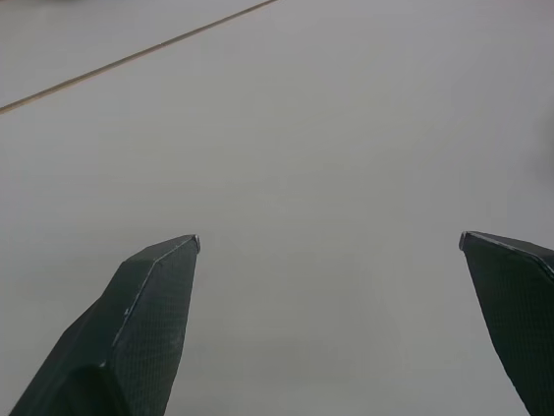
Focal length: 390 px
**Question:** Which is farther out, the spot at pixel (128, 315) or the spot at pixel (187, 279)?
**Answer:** spot at pixel (187, 279)

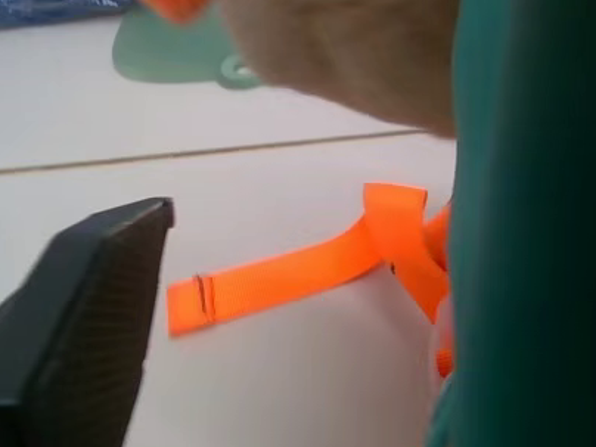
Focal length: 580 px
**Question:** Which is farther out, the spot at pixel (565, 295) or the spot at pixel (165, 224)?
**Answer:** spot at pixel (165, 224)

